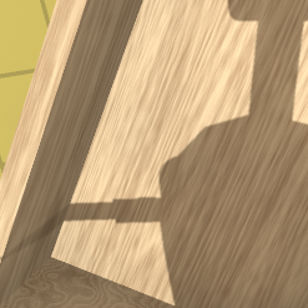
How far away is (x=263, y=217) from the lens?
0.18 m

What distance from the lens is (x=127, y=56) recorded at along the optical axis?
0.592ft

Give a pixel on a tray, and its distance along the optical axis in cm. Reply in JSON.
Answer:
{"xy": [288, 96], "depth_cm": 16.5}

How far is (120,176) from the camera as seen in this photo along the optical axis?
0.644ft

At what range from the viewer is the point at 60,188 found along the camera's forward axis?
0.19 metres

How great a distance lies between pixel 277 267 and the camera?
188 mm

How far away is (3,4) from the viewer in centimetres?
19.3

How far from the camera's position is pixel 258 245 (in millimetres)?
187

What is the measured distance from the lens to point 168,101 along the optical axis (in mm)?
181
